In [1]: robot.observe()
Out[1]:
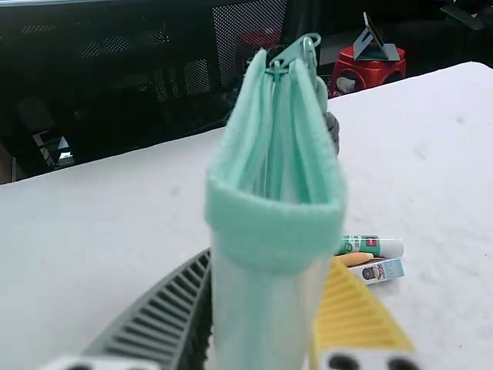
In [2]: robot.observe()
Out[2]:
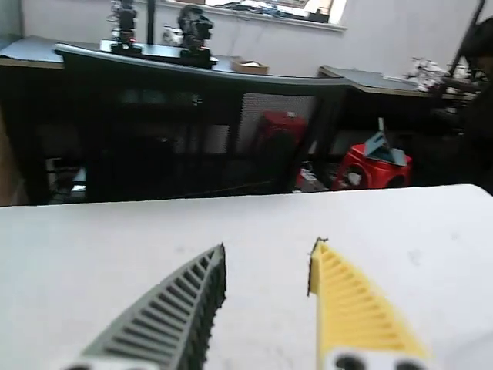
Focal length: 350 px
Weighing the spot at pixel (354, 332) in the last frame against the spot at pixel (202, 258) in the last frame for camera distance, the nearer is the spot at pixel (354, 332) in the last frame.
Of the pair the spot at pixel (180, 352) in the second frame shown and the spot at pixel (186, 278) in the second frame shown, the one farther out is the spot at pixel (186, 278) in the second frame shown.
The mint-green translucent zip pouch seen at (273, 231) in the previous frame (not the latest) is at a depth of 7.8 centimeters.
